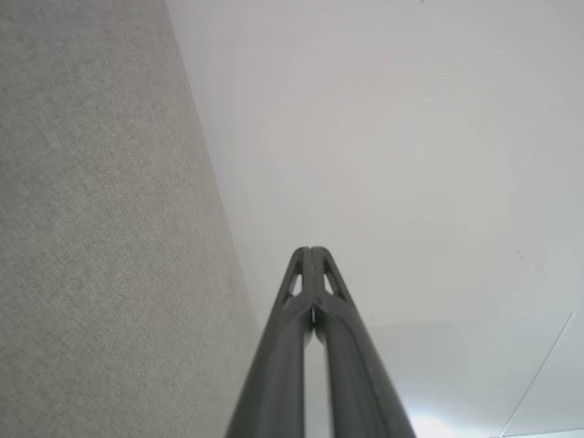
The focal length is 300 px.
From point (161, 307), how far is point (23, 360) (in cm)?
11.0

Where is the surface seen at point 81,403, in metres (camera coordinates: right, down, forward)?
(-0.123, 0.108, 0.183)

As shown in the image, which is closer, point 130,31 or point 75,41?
point 75,41

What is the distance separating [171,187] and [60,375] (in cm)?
16.9

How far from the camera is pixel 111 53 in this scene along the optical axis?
0.731 ft

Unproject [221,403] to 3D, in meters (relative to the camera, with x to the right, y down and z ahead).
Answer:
(-0.084, 0.218, 0.367)

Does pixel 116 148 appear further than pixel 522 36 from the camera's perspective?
No

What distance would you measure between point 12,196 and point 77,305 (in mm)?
70

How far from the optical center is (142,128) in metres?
0.25

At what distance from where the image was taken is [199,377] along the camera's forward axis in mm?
320

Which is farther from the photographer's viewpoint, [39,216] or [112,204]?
[112,204]

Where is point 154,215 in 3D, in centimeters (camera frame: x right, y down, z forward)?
(-11.5, -0.3, 26.1)

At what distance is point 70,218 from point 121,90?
0.11 metres

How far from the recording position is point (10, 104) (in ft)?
0.49

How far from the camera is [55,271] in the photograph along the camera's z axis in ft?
0.56

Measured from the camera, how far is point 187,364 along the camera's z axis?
295 millimetres

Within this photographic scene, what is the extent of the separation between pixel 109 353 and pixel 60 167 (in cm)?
12.0

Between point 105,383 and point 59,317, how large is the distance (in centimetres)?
6.0

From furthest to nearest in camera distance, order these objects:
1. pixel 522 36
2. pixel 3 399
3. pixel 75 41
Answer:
1. pixel 522 36
2. pixel 75 41
3. pixel 3 399

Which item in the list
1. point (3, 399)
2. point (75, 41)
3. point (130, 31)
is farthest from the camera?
point (130, 31)

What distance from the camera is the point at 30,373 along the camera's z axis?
6.09 inches

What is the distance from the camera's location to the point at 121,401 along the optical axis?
0.21m

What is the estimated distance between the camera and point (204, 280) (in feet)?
1.14
